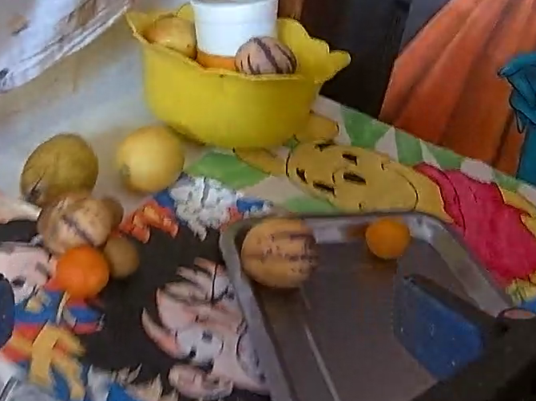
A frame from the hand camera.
(1) To grasp the striped melon, what opening width is needed in inches? No need to be exact. Answer in a sentence.
Solution: The true width of the striped melon is 2in.
(2) What is the distance between the small orange at (387, 238) and the green-yellow fruit at (59, 171), measured point to point in inches? No need to be exact. Answer in a sentence.
Solution: The straight-line distance between the small orange and the green-yellow fruit is 10in.
(3) How far does the camera sit from the striped melon in inches? No need to be exact. Answer in a sentence.
Solution: Along the camera's viewing axis, the striped melon is 15in out.
(4) Next: the yellow bowl or the metal tray, which is closer to the camera? Answer in a sentence.
Solution: Depth-wise, of the yellow bowl and the metal tray, the nearer is the metal tray.
(5) Please tell me the depth of the lemon as seen from the camera. (in inches) No need to be exact. Answer in a sentence.
Solution: The lemon sits 18in from the camera.
(6) From the kiwi at (121, 256), how far is the yellow bowl at (231, 100) in inches? No need to be exact. Answer in a sentence.
Solution: The straight-line distance between the kiwi and the yellow bowl is 8in.
(7) How far away from the viewer does the white jar sit in inches? No need to be exact. Answer in a sentence.
Solution: In this image, the depth of the white jar is roughly 20in.
